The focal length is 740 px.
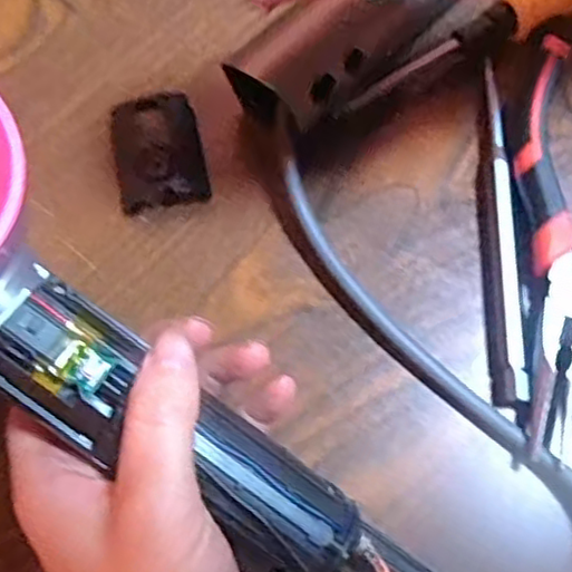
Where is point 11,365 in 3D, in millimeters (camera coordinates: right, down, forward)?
(-74, 21, 201)

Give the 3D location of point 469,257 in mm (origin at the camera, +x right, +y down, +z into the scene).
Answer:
(69, -11, 276)

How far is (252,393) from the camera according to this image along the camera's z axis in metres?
0.229

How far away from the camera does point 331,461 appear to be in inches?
9.90

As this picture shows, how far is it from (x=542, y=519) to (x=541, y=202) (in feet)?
0.363

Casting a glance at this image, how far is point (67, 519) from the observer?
7.69 inches

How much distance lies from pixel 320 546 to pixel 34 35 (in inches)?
9.26

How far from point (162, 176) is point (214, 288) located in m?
0.045

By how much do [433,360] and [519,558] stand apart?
7.1 centimetres

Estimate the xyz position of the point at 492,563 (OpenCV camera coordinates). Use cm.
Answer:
(6.8, 9.1, 23.9)

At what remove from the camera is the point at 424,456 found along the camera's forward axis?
9.95 inches

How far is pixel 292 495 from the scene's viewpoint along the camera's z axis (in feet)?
0.674

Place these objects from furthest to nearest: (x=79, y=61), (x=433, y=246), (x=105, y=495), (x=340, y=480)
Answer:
(x=79, y=61), (x=433, y=246), (x=340, y=480), (x=105, y=495)

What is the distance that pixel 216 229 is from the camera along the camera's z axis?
0.929 ft

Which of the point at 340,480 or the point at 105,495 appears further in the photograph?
the point at 340,480

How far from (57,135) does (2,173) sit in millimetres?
110

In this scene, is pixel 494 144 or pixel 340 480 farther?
pixel 494 144

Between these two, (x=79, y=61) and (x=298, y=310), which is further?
(x=79, y=61)

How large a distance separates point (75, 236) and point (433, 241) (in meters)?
0.135

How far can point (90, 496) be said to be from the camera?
7.78 inches

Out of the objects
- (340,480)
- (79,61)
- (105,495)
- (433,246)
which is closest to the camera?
(105,495)

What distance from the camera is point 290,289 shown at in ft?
0.897

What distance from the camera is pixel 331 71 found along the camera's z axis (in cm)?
26.8
